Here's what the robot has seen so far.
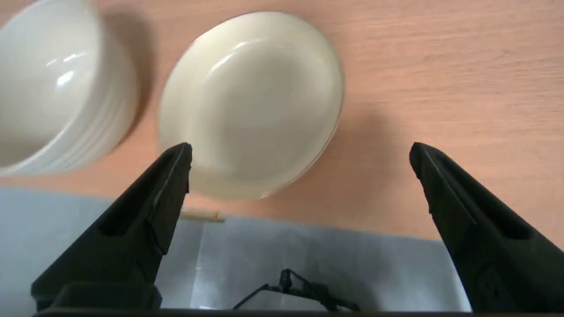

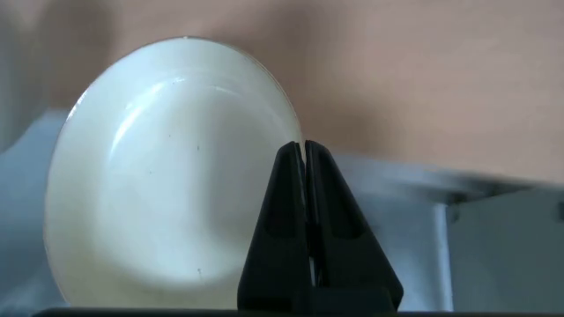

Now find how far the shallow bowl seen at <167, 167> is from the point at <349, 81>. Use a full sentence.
The shallow bowl seen at <167, 167> lies at a distance from the point at <349, 81> of about 149 millimetres.
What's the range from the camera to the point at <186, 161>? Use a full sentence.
Judging by eye, the point at <186, 161> is 165 millimetres from the camera.
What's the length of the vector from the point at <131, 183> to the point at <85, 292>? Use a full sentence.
Measured in 3D, the distance from the point at <131, 183> to the point at <85, 292> is 60 millimetres.
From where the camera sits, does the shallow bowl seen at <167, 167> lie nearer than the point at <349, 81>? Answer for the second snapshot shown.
yes
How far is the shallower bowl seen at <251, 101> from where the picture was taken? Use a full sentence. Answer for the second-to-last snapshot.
From where the picture was taken, the shallower bowl seen at <251, 101> is about 248 millimetres away.
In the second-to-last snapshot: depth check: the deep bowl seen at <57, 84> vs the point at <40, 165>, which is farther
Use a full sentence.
Of the two, the deep bowl seen at <57, 84> and the point at <40, 165>, the farther is the deep bowl seen at <57, 84>.
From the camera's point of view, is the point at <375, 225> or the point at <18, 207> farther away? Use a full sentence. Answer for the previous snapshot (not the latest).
Of the point at <18, 207> and the point at <375, 225>, the one sitting further away is the point at <18, 207>.
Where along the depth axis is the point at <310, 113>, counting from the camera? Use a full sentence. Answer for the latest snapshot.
In camera coordinates, the point at <310, 113> has a depth of 227 millimetres.
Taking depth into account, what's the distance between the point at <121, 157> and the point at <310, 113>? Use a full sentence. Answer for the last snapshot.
distance from the point at <121, 157> to the point at <310, 113> is roughly 135 millimetres
